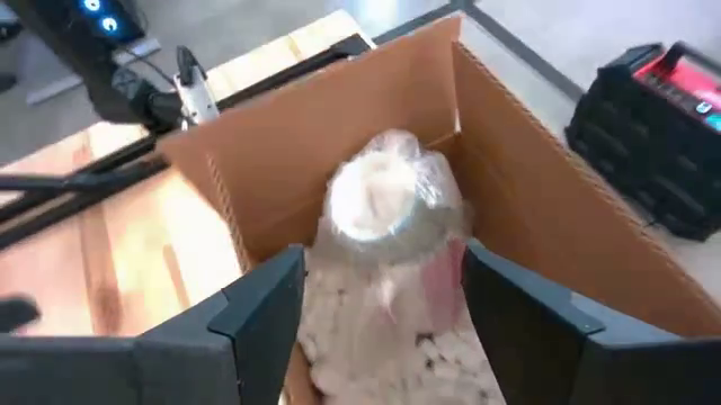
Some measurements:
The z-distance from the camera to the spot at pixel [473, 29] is 1586mm.
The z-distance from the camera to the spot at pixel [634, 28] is 1484mm.
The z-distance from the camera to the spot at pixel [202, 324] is 61mm.
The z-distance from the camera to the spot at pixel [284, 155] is 289mm.
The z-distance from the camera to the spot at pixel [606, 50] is 1454mm.
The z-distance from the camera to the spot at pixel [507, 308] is 81mm.
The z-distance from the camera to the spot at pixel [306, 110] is 268mm.
